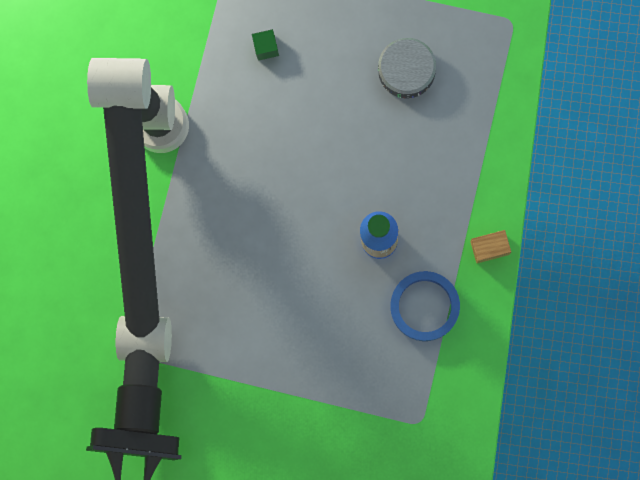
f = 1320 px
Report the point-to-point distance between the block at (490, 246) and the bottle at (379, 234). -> It comes to 0.20 meters.
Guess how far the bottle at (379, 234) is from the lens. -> Roughly 1.78 meters.
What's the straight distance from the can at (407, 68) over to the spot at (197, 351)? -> I get 0.52 meters.
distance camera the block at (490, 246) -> It's roughly 1.89 meters from the lens.
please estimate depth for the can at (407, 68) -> Depth: 1.93 meters.
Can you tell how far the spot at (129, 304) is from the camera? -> The spot at (129, 304) sits about 1.82 meters away.
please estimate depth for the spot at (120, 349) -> Roughly 1.85 meters from the viewpoint.
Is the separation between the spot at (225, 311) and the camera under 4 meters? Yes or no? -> yes
